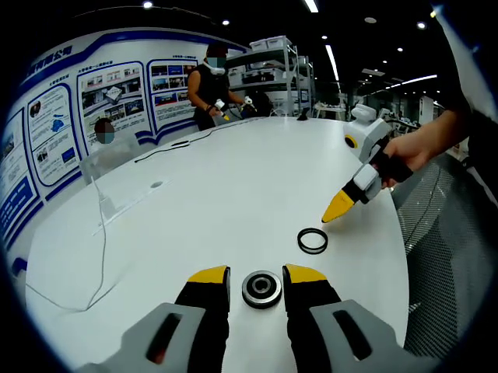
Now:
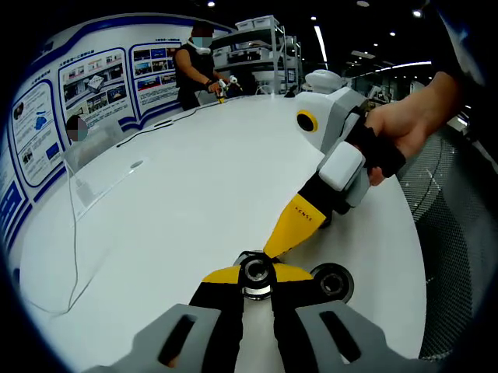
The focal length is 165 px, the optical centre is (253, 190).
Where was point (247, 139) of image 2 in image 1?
[262, 167]
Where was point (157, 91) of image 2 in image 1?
[173, 107]
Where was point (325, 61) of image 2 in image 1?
[337, 80]
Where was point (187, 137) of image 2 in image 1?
[205, 161]
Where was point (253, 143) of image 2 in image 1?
[267, 171]
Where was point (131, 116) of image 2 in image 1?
[148, 131]
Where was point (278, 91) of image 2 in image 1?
[291, 112]
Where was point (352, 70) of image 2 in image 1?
[364, 88]
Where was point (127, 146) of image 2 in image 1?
[145, 163]
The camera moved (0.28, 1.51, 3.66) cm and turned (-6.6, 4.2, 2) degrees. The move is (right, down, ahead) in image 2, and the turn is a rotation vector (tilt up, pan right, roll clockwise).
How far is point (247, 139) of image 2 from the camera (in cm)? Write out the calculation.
In image 1: (262, 167)
Lens distortion: small
With the camera's turn undone = (262, 167) rotated by (6.6, -4.2, -2) degrees = (249, 147)
Disparity in y = 147 - 139 = 8 px, too small to triangulate
Depth by eye ~ 40.3 cm
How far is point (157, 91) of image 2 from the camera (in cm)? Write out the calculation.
In image 1: (173, 107)
Lens distortion: too large to triangulate
Depth by eye ~ 174.4 cm
